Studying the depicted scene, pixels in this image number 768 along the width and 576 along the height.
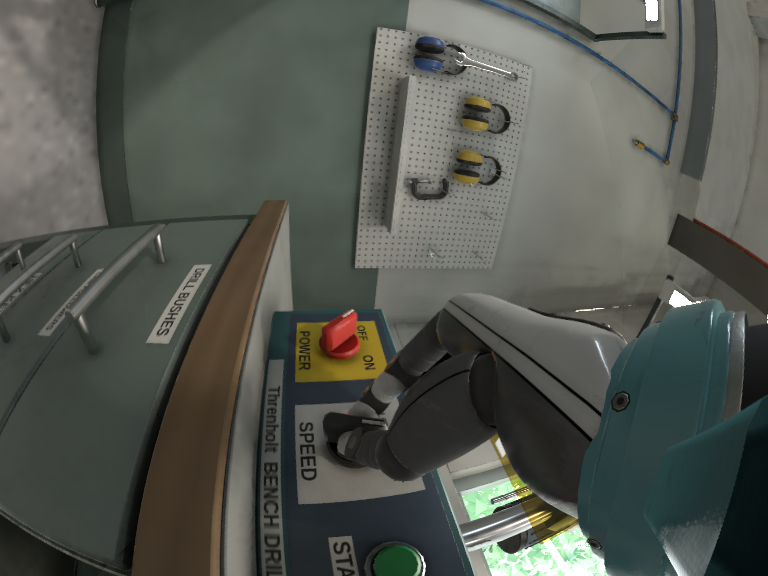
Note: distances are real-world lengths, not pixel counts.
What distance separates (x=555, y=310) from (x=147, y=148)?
7.048ft

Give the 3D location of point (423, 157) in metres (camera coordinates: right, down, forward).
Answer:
(0.141, -0.465, 1.011)

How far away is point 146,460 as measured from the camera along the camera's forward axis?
0.342ft

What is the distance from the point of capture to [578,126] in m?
1.051

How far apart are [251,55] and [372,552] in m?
1.156

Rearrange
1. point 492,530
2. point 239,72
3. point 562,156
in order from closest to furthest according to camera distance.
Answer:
1. point 492,530
2. point 239,72
3. point 562,156

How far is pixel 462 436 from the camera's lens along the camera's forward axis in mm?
79

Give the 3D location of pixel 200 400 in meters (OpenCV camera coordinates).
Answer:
(-0.093, 0.057, 0.127)

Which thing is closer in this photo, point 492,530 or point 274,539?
point 274,539

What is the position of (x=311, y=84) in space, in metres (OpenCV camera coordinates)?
(-0.237, -0.665, 0.821)

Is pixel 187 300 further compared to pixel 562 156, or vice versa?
pixel 562 156

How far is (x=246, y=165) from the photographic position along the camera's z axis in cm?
91.5

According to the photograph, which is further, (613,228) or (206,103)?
(613,228)

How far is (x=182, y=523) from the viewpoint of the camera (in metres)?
0.073

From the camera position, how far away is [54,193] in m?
0.515

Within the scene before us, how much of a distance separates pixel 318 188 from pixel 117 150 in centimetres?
81.9

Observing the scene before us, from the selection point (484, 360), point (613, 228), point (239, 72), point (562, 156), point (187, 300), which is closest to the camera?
point (484, 360)

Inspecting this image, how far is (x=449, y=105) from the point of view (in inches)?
36.35

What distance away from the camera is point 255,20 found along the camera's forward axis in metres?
0.653

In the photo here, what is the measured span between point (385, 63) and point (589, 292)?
170.5 centimetres

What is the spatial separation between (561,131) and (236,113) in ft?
4.253

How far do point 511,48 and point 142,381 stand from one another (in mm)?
1363

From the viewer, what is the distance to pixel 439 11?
742 mm
